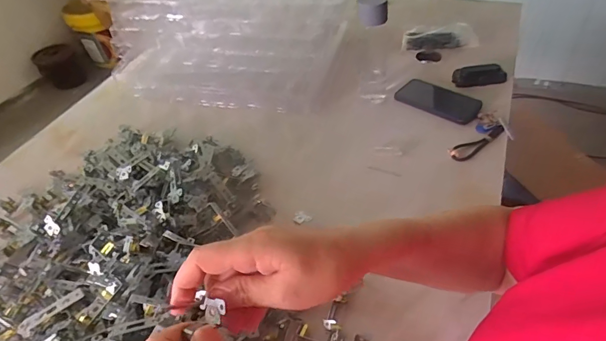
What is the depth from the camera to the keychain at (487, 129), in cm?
71.9
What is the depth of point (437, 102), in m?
0.802
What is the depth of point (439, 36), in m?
0.956
